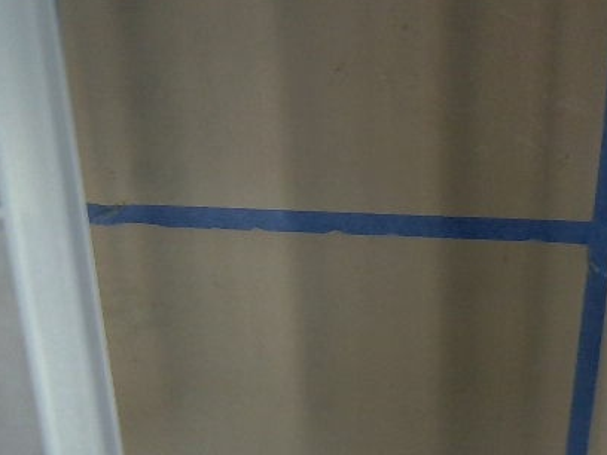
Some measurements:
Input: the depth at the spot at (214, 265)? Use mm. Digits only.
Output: 323
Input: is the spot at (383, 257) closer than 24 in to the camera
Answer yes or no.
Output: Yes
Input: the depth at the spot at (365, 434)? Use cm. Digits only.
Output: 33.1
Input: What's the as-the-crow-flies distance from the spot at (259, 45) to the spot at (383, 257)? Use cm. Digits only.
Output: 10.5
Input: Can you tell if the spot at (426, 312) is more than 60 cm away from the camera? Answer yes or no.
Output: No
